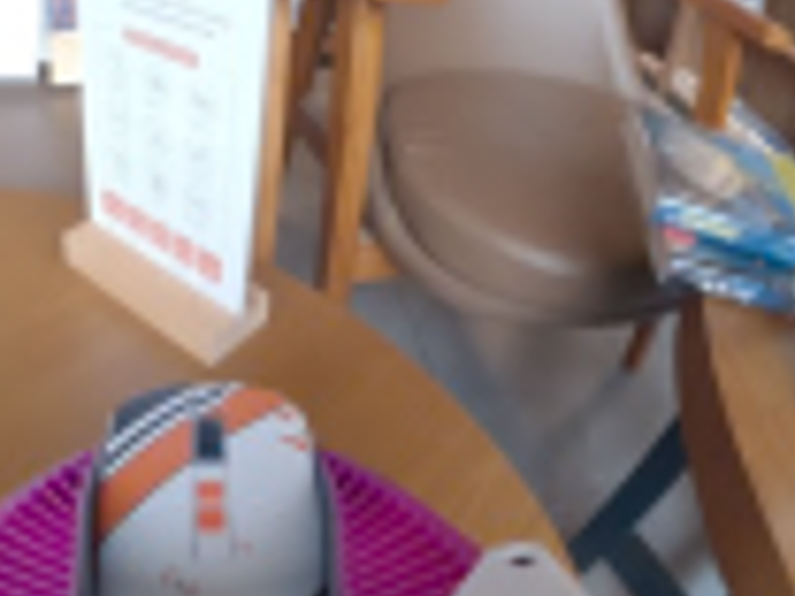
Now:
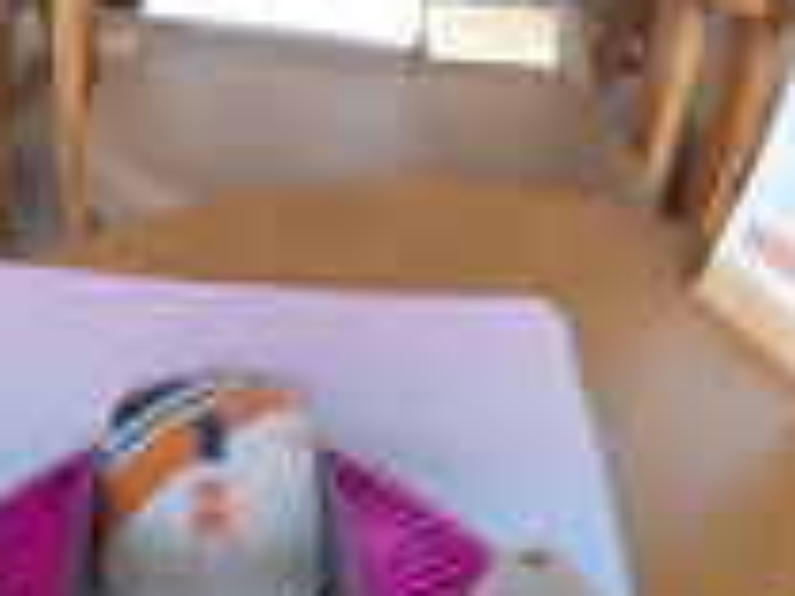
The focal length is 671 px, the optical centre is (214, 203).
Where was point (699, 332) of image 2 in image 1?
[50, 295]
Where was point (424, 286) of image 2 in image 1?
out of view
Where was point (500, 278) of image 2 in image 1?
out of view
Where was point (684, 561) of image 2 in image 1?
out of view
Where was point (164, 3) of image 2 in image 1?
out of view
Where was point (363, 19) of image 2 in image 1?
out of view
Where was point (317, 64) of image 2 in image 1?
out of view
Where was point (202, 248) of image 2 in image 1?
out of view
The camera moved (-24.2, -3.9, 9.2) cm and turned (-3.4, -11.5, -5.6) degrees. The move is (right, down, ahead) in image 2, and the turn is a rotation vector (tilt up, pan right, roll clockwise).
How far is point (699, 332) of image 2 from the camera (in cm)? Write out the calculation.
Match in image 1: (50, 295)
Lens distortion: too large to triangulate
Depth ≈ 24.4 cm
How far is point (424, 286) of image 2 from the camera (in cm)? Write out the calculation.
Match in image 1: out of view, so can't triangulate
Depth ≈ 27.1 cm
